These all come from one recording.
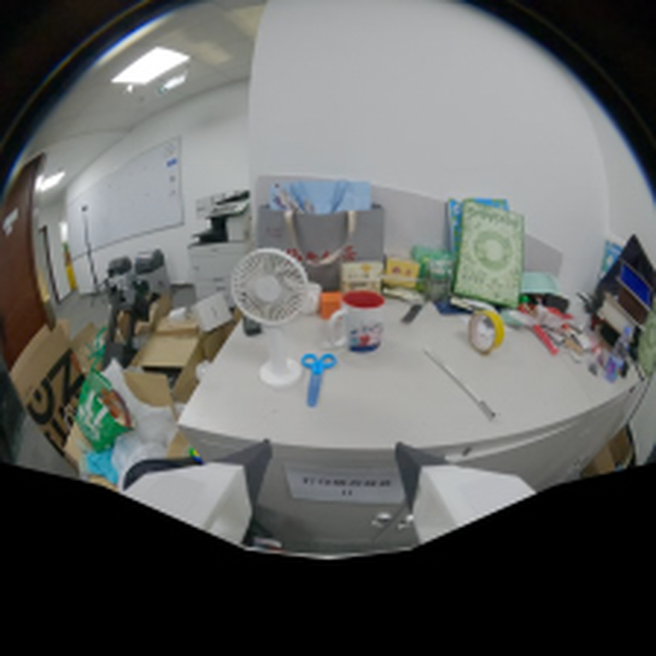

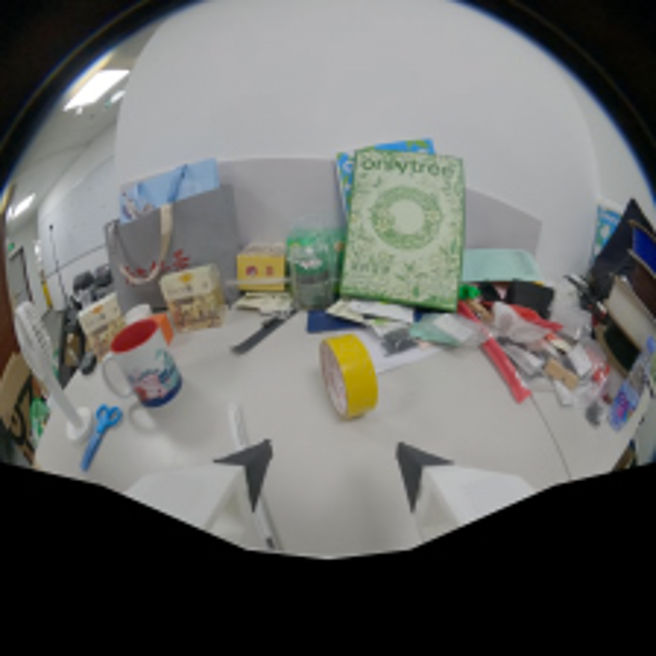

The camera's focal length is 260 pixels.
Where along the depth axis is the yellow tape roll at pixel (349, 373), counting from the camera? roughly 22.2 cm
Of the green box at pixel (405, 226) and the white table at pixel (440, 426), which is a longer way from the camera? the green box
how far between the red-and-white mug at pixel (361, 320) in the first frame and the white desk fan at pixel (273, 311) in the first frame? roughly 16.5 cm
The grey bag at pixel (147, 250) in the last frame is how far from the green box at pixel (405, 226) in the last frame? roughly 47.3 cm
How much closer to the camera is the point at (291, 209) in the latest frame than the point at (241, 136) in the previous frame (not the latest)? 150.1 cm
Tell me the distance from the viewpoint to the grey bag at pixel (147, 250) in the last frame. roughly 37.7 cm
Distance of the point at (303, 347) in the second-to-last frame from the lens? roughly 50.9 cm
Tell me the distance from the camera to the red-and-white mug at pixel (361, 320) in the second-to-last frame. roughly 45.2 cm
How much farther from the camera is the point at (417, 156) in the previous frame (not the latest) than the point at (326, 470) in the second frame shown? 39.1 cm
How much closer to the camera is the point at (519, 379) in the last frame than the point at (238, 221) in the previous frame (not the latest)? 150.5 cm
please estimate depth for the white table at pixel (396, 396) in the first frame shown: roughly 38.4 cm
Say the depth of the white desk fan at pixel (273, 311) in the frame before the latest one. roughly 36.0 cm
